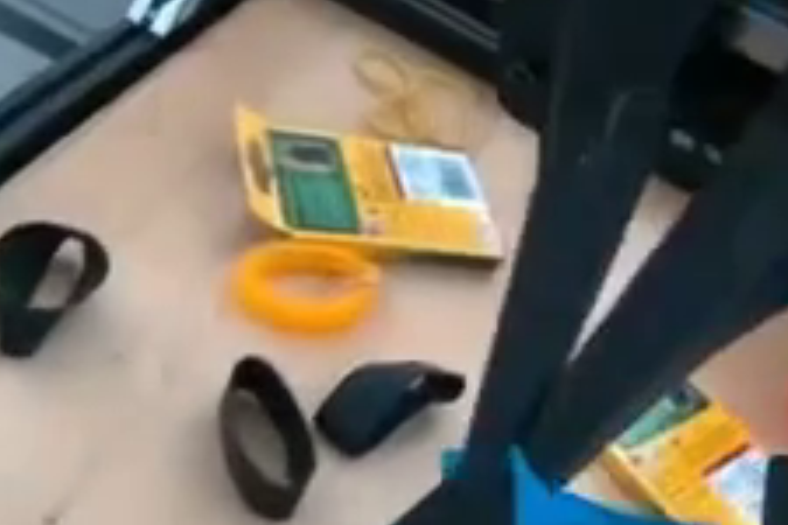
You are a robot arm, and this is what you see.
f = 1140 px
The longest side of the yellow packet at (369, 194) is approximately 0.11 m.
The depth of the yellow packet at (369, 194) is 0.48 m.
